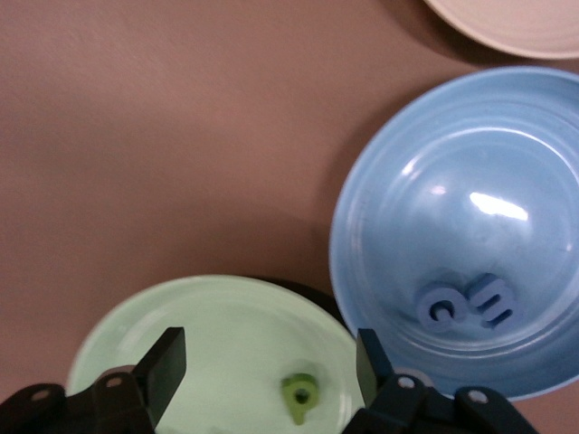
Q: I'm checking: the spot at <372, 353> further than 0.08 metres from the camera?
A: yes
Q: Could you estimate how far the green letter seen at <300, 397> is from the camera? (in m) Number only.
A: 0.24
Q: distance from camera to the spot at <517, 376>? (in m) Number only.
A: 0.22
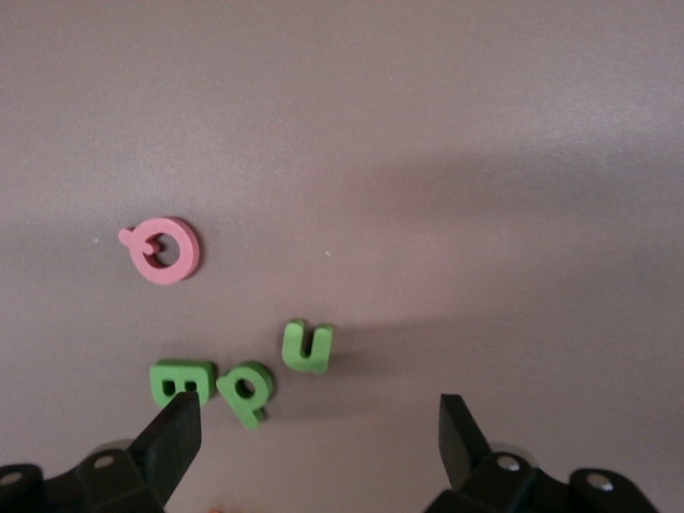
Q: I'm checking: the spot at <292, 488> further than 0.1 metres from the camera?
A: yes
Q: Could you estimate how far the pink letter seen at <164, 251> is from the camera? (in m) Number only.
A: 0.21
Q: distance from camera to the spot at <46, 393>? (in m) Number only.
A: 0.23
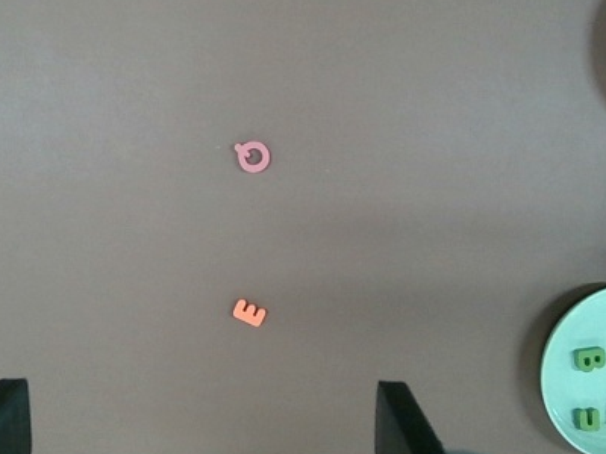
Q: I'm checking: the spot at <252, 392> further than 0.9 metres from the camera?
A: no
Q: Could you estimate how far the spot at <124, 324> is from the camera? (in m) Number only.
A: 0.62
Q: distance from camera to the spot at <202, 292>? (in m) Number only.
A: 0.63
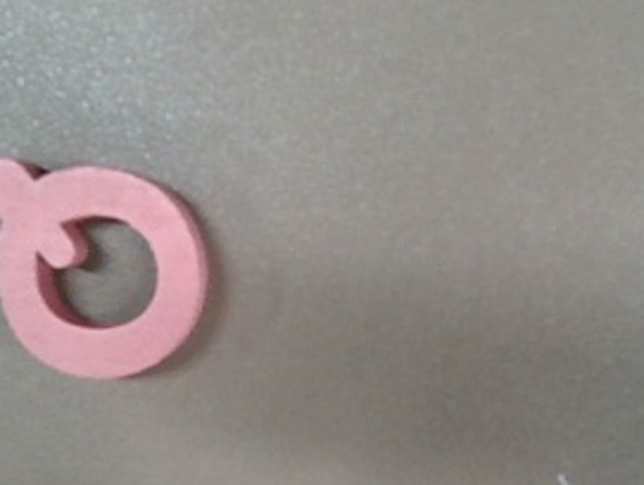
Q: I'm checking: the pink letter seen at <100, 272> further than 0.078 metres from the camera?
A: yes
Q: Could you estimate how far the spot at <91, 108> is from the camera? (in m) Number only.
A: 0.15
Q: distance from camera to the spot at <115, 222>? (in m) Number only.
A: 0.15
